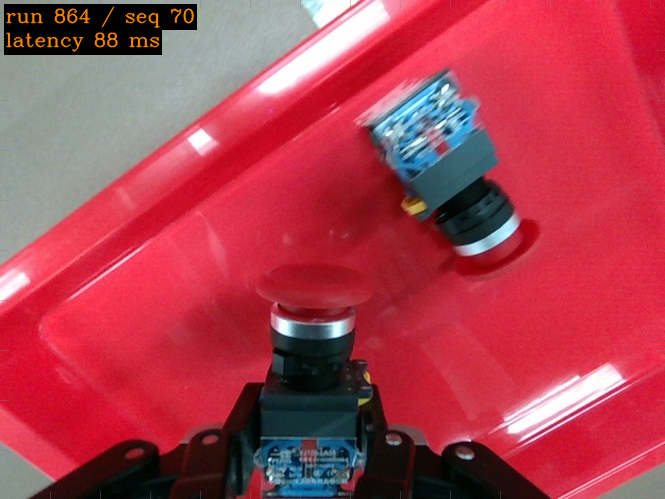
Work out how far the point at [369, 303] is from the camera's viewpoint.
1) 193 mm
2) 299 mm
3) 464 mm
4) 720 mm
1)
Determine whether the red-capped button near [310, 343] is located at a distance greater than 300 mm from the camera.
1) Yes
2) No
2)
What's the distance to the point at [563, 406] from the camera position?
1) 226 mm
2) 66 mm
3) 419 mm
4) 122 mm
1)
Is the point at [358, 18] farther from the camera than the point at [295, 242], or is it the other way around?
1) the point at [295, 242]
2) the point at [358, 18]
1)
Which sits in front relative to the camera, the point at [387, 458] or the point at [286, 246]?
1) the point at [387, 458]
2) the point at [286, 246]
1)
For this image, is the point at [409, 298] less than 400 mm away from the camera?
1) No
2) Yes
2)
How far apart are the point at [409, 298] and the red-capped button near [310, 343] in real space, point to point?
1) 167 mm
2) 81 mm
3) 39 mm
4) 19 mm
2)
